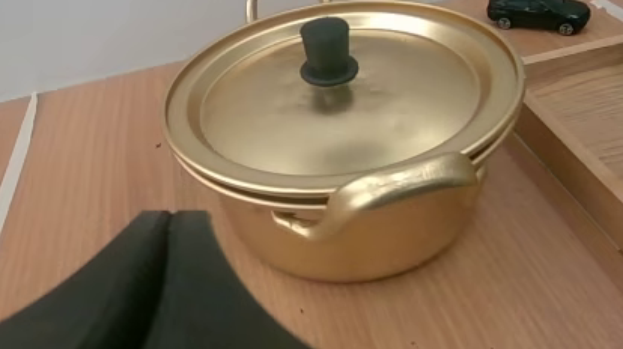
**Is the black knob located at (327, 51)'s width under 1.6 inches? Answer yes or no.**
yes

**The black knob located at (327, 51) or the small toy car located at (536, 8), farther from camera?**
the small toy car

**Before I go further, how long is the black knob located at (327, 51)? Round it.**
3 centimeters

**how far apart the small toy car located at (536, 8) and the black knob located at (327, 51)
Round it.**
23 centimeters

